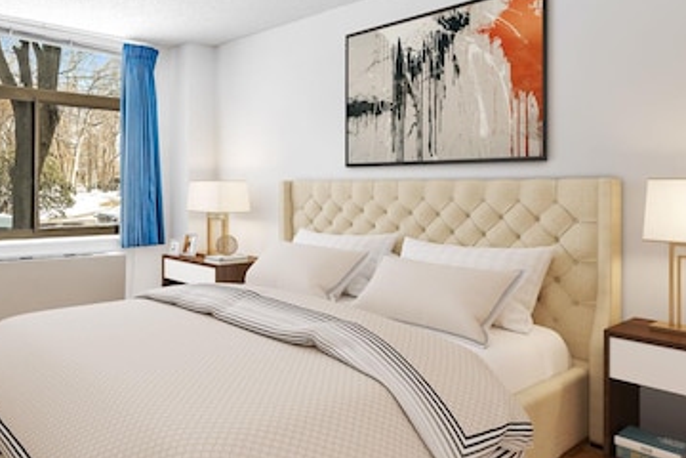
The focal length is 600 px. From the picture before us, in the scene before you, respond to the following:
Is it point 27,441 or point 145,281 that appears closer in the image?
point 27,441

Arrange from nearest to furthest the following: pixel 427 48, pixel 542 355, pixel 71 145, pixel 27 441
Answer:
1. pixel 27 441
2. pixel 542 355
3. pixel 427 48
4. pixel 71 145

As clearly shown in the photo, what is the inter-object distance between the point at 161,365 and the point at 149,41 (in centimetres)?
379

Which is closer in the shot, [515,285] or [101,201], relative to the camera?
[515,285]

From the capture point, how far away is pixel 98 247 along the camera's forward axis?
196 inches

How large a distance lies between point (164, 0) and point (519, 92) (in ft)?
7.86

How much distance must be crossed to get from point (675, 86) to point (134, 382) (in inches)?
106

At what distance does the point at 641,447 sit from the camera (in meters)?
2.81

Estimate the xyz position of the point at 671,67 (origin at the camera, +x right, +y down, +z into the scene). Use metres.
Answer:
(1.48, -0.75, 2.98)

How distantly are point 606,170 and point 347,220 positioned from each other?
1.62 meters

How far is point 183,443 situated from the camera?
1.57 meters

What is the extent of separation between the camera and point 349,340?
2297mm

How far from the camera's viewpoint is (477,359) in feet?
8.07

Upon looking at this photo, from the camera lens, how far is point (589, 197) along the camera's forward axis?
314cm

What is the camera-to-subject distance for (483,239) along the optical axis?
11.5 feet

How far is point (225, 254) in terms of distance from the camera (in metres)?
4.90

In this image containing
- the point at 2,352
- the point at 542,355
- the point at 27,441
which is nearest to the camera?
the point at 27,441

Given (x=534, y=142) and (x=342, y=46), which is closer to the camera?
(x=534, y=142)

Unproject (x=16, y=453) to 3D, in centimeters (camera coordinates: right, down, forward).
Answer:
(-114, 79, 200)

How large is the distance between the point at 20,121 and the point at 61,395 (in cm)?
336

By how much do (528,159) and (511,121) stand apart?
0.77 ft

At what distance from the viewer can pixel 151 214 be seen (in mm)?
5141

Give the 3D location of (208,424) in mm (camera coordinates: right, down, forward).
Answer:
(-380, 540, 1666)
